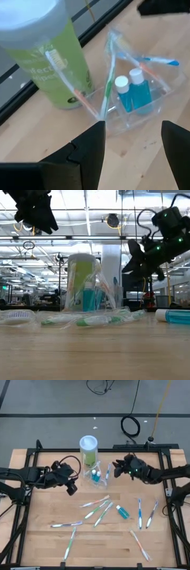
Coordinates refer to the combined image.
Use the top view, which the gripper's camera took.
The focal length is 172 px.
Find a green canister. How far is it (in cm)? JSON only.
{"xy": [47, 63], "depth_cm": 24.1}
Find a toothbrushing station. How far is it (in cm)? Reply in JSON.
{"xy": [144, 103], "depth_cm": 31.3}
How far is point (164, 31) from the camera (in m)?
0.460
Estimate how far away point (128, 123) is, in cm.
34.1
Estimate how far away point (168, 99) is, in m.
0.360
